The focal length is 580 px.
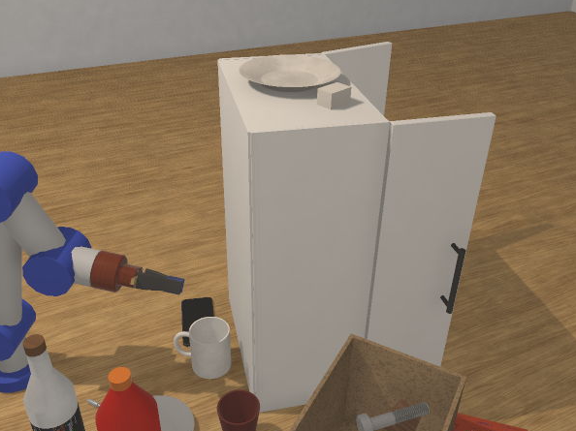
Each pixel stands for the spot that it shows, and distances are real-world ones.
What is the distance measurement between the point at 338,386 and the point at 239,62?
61.6cm

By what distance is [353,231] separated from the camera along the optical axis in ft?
3.095

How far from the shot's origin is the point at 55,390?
0.895m

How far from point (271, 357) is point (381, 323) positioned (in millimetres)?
211

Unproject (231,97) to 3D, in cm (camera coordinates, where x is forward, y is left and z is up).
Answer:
(95.4, 9.4, 19.6)

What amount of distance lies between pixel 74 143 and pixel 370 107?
1.544 meters

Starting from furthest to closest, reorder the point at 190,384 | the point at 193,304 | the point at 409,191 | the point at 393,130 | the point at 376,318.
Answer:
the point at 193,304 > the point at 190,384 > the point at 376,318 > the point at 409,191 > the point at 393,130

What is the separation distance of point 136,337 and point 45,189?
791 millimetres

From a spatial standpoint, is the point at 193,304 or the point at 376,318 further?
the point at 193,304

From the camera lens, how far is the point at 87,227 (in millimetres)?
1665

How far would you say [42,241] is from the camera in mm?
981

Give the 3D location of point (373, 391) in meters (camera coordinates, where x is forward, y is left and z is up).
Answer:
(1.034, -0.153, -0.315)

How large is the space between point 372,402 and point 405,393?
0.077 metres

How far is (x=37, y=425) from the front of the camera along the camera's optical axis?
2.981 feet

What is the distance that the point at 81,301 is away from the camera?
1.391m

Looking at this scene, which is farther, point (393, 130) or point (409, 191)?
point (409, 191)

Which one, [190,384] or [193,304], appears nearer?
[190,384]

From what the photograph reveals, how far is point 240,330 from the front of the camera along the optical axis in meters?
1.206

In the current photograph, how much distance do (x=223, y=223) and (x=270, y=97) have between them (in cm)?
81.0

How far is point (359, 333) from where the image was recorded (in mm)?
1073

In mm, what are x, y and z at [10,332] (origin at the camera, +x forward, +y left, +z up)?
(1090, 525, -222)

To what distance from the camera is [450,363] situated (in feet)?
4.076

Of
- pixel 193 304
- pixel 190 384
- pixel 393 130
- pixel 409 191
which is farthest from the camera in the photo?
pixel 193 304
